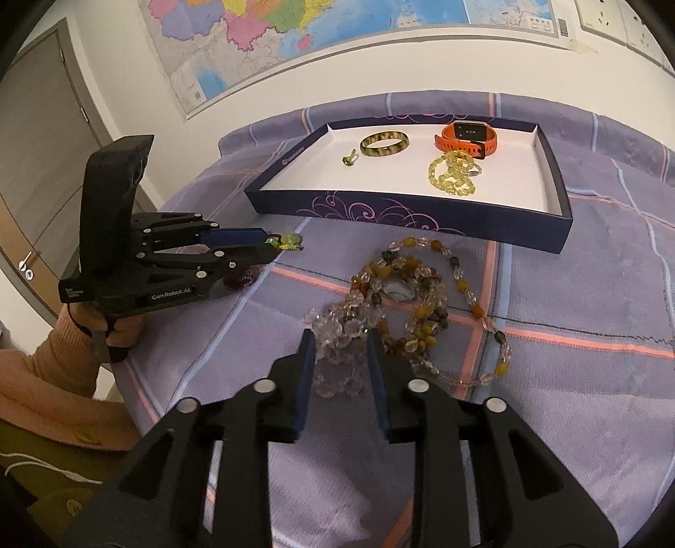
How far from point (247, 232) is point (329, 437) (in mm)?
175

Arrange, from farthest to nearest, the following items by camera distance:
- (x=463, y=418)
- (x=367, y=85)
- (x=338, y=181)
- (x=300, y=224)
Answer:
(x=367, y=85) → (x=338, y=181) → (x=300, y=224) → (x=463, y=418)

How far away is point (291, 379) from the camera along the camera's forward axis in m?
0.082

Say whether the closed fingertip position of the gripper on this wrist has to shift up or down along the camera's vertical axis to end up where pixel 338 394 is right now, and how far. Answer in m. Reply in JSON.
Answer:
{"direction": "down", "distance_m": 0.028}

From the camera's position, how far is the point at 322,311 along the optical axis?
16.4cm

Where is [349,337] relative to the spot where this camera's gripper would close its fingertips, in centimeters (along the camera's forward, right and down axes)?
(0.9, 0.4, -0.1)

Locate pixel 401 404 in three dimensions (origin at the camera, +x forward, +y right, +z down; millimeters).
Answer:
(70, 19, 41)

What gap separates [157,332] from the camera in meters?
0.202

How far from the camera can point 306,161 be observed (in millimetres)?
330

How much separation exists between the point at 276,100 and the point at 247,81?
3.77 inches

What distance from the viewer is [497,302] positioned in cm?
13.0

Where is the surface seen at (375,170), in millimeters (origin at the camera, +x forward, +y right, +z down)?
(263, 38, -109)

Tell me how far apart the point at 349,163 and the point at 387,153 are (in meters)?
0.047

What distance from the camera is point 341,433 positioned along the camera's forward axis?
110 millimetres

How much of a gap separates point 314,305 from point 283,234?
0.096 m

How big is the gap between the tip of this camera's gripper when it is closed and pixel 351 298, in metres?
0.037

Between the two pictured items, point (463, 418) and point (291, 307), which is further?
point (291, 307)

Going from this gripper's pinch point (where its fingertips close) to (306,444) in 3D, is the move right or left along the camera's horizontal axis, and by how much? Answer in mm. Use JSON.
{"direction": "left", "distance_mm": 18}

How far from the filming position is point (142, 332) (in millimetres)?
209

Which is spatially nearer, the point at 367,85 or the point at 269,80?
the point at 367,85

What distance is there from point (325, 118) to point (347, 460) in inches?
19.49

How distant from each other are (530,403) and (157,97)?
3.625ft

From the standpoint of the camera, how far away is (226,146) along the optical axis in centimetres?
58.8

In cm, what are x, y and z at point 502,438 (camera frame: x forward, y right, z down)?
(4.8, 4.3, 4.5)

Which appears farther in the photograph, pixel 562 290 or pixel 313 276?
pixel 313 276

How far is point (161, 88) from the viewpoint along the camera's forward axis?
1.749 ft

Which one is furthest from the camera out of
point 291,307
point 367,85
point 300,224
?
point 367,85
